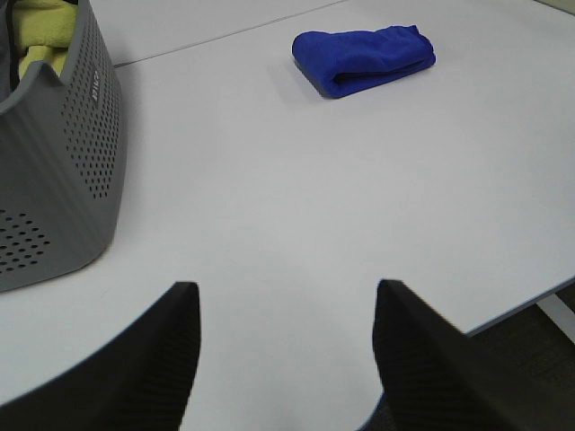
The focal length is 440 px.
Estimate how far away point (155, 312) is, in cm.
9.6
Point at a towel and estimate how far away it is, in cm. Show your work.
Location: (346, 63)
Edges: (300, 66), (435, 57)
Apparent size = √((435 - 300)² + (66 - 57)²) = 135 px
True size ≈ 18.0 cm
Depth = focal length × true size / apparent size = 440 × 18.0 / 135 = 58.7 cm
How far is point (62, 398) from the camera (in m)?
0.067
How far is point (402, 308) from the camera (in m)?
0.099
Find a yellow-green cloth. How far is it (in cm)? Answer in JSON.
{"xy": [45, 22], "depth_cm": 47.2}
